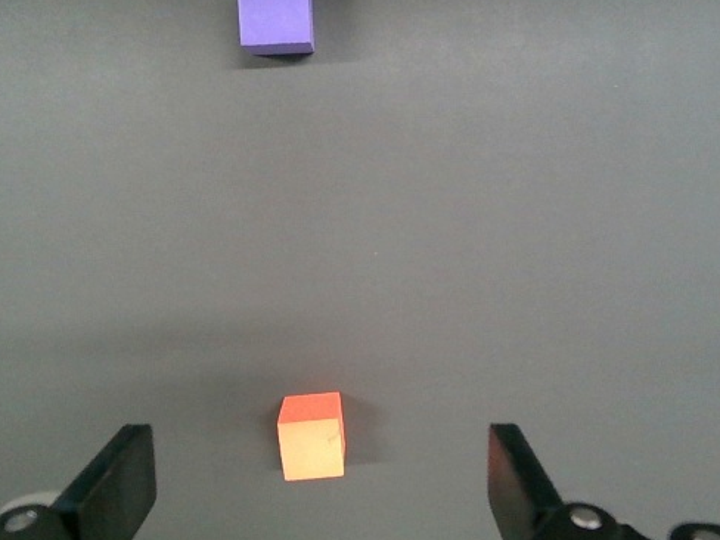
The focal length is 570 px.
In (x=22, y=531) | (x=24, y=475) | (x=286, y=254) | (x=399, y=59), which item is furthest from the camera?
(x=24, y=475)

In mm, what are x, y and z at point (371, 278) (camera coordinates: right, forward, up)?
(11, 595, -8)

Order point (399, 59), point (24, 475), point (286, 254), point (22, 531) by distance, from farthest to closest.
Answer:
1. point (24, 475)
2. point (286, 254)
3. point (399, 59)
4. point (22, 531)

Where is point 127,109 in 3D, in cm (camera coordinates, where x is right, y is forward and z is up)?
(-23.1, 55.4, 16.0)

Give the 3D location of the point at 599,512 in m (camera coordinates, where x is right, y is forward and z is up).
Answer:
(0.045, 0.109, -0.045)

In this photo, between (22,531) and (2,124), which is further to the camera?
(2,124)

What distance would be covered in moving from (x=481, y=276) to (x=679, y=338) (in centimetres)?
22.5

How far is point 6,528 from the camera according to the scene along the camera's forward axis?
0.104 metres

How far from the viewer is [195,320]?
0.602 meters

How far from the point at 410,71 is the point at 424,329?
10.39 inches

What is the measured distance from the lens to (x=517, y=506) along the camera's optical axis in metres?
0.127

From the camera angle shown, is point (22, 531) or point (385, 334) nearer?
point (22, 531)

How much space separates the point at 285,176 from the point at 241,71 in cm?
11.1

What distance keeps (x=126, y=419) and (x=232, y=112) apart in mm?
352

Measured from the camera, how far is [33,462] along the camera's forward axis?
635 mm

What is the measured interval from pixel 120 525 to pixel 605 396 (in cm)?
59.4

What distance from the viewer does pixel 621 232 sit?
23.18 inches

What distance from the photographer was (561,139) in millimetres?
567

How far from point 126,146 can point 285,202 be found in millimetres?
169

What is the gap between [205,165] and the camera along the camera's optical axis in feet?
1.861

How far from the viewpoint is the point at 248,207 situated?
0.577 m

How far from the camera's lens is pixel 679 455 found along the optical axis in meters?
0.646

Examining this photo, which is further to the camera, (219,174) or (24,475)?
(24,475)
